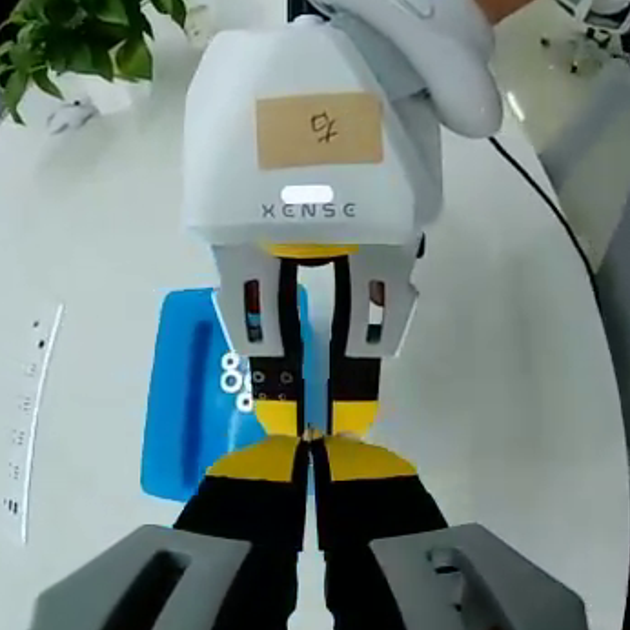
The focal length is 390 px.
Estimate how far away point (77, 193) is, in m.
0.50
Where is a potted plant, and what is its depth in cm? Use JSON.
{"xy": [75, 30], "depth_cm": 41.4}
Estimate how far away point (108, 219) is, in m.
0.45
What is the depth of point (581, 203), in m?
0.36
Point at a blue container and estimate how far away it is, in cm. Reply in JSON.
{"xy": [197, 425], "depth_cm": 29.4}
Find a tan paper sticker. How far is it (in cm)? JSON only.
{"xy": [303, 130], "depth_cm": 7.3}
